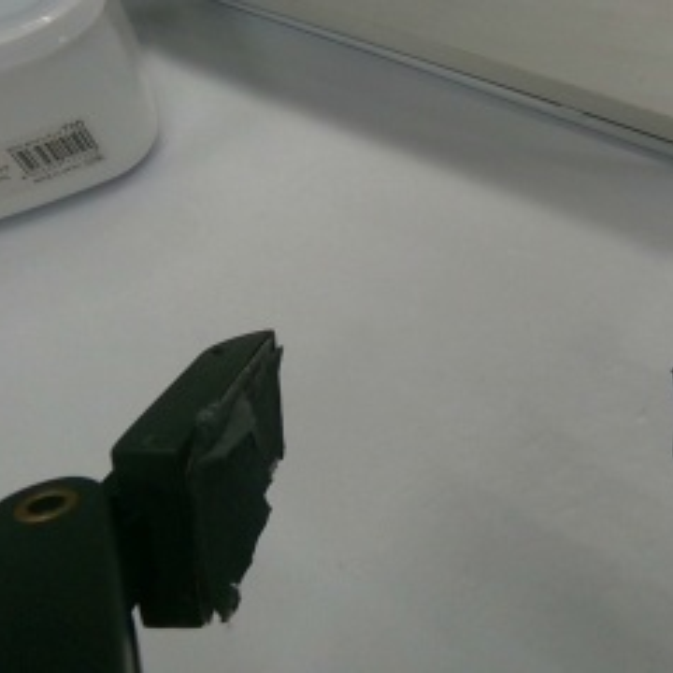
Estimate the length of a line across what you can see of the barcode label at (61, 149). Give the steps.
Real size ≈ 2.5 cm
Opposite edges: (21, 166), (91, 137)
Apparent size = √((91 - 21)² + (166 - 137)²) = 76 px
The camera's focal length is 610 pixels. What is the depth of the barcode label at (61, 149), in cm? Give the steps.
Distance = focal length · real size / apparent size = 610 · 2.5 / 76 = 20.1 cm
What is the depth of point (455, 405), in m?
0.17
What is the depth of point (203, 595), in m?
0.07
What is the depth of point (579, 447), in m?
0.17
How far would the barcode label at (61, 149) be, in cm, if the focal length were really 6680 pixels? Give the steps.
Distance = focal length · real size / apparent size = 6680 · 2.5 / 76 = 219.7 cm
